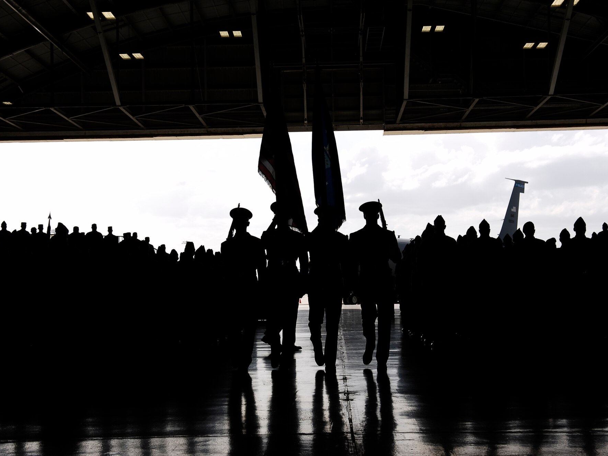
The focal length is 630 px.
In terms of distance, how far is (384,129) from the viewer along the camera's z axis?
21.6 m

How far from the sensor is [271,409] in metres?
4.72

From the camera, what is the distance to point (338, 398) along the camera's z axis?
5110 mm

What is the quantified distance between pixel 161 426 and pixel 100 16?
16028mm

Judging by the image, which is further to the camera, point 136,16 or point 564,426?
point 136,16

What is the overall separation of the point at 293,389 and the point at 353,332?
22.5ft

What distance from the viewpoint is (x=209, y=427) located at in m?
4.14

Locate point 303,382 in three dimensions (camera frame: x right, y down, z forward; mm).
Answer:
(-3, 1500, 6149)

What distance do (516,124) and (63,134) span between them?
15.7 meters

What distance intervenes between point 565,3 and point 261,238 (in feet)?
44.7

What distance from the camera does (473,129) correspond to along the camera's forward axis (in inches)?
865

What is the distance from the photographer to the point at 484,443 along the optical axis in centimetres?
355

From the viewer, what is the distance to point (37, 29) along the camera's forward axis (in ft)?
55.4

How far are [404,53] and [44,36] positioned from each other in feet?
32.9

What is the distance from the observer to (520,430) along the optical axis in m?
3.88

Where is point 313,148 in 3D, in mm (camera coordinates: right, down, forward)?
(142, -1212, 9671)

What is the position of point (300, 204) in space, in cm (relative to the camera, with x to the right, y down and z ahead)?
(-6, -36, 981)

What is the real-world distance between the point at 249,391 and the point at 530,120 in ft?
61.1

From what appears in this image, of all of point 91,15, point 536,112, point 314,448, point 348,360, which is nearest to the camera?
point 314,448

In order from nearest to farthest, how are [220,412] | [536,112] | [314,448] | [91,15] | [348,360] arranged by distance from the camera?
[314,448], [220,412], [348,360], [91,15], [536,112]

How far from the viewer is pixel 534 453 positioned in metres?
3.32

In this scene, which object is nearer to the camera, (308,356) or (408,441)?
(408,441)
